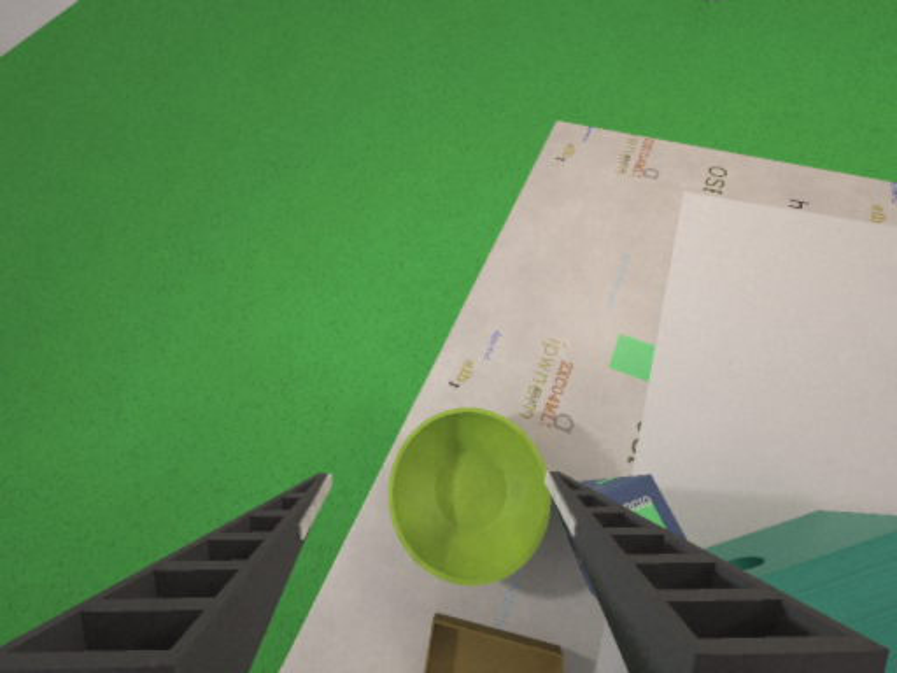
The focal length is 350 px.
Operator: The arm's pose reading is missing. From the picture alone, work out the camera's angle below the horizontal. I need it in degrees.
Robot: 65
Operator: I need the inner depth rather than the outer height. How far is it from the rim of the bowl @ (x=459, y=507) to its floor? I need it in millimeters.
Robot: 41
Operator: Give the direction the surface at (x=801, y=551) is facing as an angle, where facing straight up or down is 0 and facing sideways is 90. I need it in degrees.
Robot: 90
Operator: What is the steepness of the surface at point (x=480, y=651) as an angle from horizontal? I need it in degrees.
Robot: 0
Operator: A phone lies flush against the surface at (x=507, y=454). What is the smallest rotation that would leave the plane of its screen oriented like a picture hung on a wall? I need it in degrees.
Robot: 46
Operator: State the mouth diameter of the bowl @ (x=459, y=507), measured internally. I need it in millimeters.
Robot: 132
